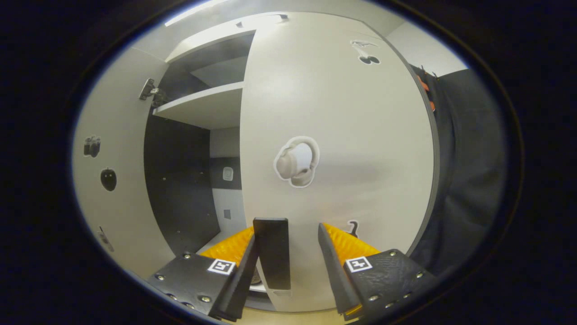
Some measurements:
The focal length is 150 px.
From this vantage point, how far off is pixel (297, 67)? about 13 cm
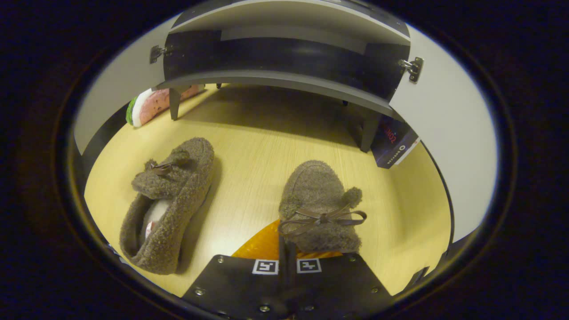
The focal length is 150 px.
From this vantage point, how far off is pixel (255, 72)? about 19 cm
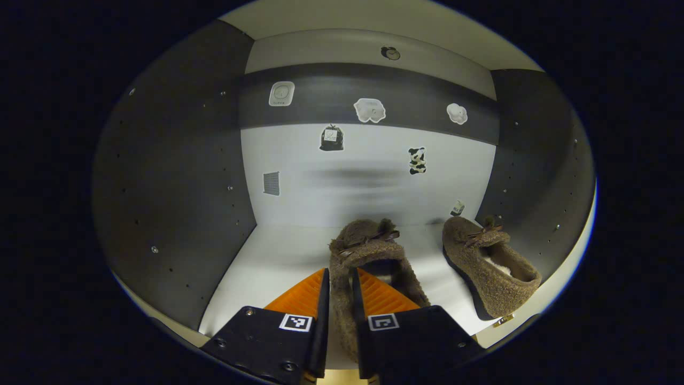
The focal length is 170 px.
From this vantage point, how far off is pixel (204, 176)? about 15 cm
